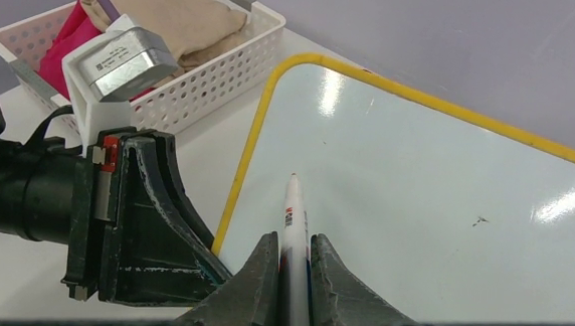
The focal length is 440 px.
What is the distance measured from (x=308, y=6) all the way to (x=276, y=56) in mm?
130

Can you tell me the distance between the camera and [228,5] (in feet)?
2.05

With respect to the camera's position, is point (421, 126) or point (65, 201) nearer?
point (421, 126)

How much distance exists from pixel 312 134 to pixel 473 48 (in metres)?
0.41

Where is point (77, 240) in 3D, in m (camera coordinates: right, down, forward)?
(-0.115, 0.043, 0.240)

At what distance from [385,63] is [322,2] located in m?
0.13

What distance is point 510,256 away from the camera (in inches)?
8.56

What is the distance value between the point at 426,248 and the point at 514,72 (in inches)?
16.22

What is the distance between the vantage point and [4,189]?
0.823ft

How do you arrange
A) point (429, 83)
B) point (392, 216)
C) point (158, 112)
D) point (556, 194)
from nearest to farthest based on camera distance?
1. point (556, 194)
2. point (392, 216)
3. point (158, 112)
4. point (429, 83)

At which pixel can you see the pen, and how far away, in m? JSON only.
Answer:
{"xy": [293, 221], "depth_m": 0.164}

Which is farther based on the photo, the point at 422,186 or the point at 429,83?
the point at 429,83

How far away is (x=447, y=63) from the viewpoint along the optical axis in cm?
59.6

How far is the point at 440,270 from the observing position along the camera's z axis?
23.1 cm

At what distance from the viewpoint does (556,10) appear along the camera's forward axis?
0.48 meters

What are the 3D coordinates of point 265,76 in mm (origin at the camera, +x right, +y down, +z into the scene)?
(-29, -120, 622)

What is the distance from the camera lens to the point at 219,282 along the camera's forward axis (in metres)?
0.26

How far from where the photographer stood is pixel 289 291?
0.11m
